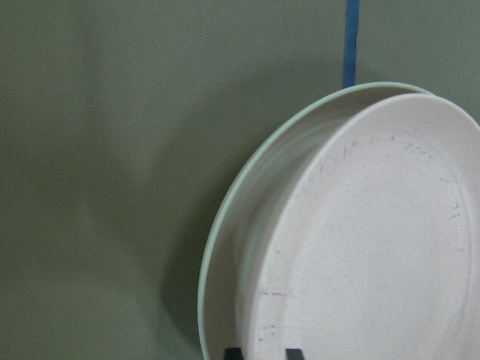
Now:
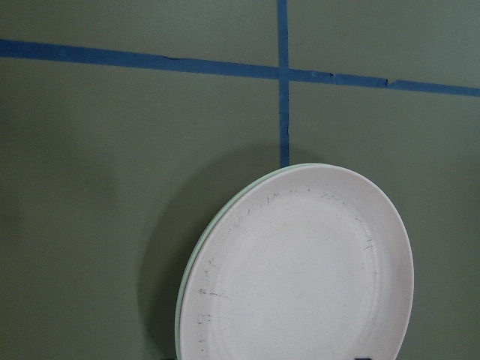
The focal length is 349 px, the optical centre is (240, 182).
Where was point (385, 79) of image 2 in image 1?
out of view
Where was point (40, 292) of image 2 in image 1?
[8, 249]
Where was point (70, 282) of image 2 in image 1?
[51, 236]
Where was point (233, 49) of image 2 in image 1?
out of view
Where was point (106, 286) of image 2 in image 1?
[103, 244]
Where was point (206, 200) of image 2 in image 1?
[243, 131]
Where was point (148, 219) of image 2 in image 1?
[161, 153]
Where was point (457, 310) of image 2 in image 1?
out of view
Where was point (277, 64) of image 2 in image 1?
out of view
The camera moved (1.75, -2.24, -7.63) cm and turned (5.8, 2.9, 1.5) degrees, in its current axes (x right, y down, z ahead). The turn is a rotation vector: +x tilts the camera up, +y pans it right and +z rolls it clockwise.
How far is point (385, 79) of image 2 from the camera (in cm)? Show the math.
Same point in image 1: out of view, so can't triangulate
Depth by eye ≈ 35.0 cm
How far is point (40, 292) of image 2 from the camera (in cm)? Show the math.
Same point in image 1: (8, 249)
Lens distortion: small
Without the rotation = (8, 249) rotated by (-5.8, -2.9, -1.5) degrees = (-23, 296)
Parallax in x = -23 - 40 = -63 px
Pixels from centre = -23 - 240 = -263 px
Depth = (focal length · move right - pixels from centre · move ahead) / parallax = (349 · 1.75 - (-263) · (-7.63)) / (-63) = (610.75 - 2006.69) / (-63) = -1395.94 / (-63) = 22.2 cm
